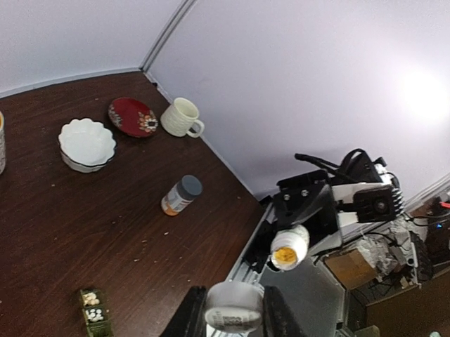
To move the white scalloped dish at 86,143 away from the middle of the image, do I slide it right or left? Left
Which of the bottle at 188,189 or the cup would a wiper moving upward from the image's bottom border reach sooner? The bottle
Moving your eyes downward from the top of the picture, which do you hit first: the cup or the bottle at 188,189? The cup
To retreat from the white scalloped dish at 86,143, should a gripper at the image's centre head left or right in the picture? Right
